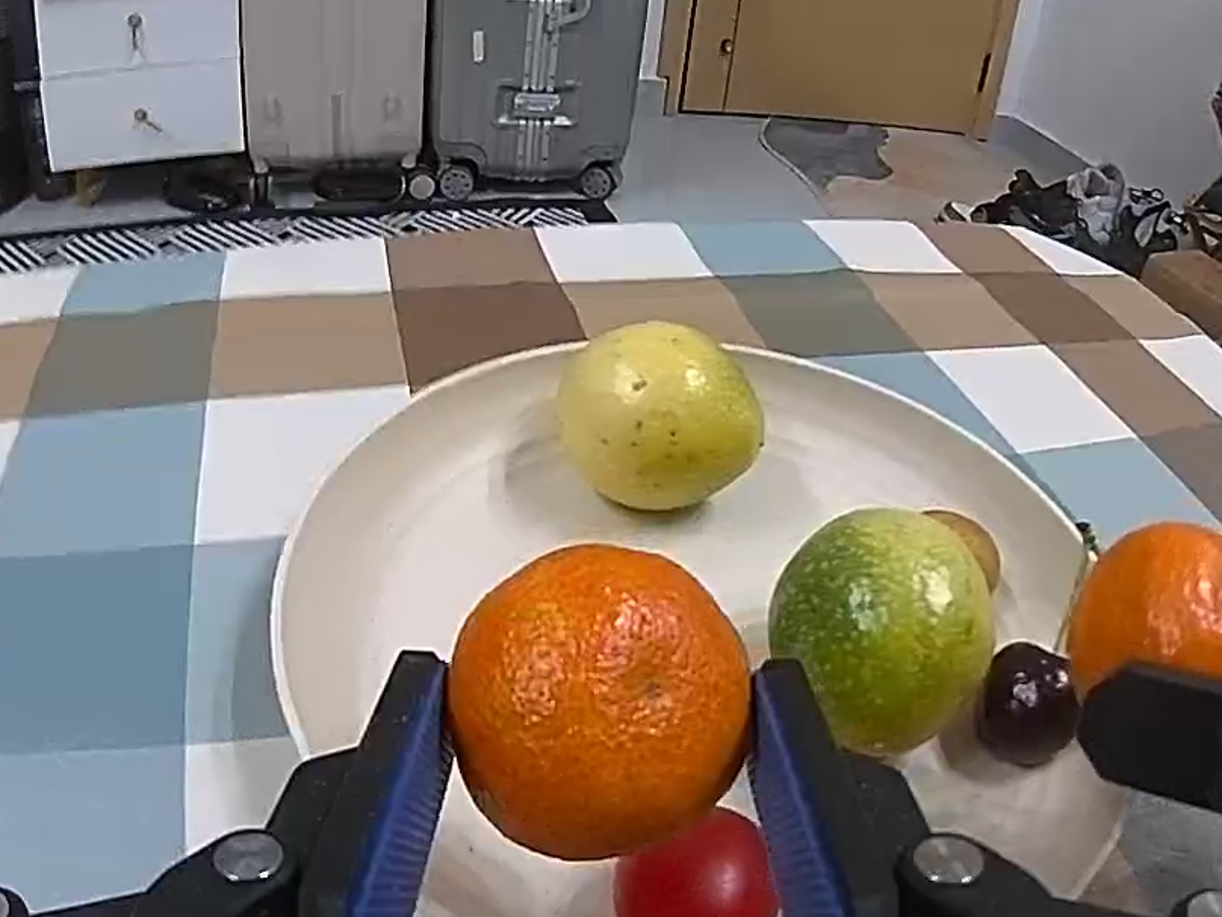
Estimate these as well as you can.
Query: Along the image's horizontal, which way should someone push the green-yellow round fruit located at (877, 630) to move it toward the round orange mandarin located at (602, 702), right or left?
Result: Left
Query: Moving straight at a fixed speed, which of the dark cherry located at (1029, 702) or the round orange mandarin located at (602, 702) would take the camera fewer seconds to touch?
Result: The round orange mandarin
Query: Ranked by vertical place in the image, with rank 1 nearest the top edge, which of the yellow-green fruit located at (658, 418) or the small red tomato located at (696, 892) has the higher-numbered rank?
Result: The small red tomato
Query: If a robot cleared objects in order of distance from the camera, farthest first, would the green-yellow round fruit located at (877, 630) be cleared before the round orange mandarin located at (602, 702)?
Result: Yes
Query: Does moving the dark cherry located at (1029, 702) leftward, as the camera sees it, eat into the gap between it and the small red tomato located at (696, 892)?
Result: Yes
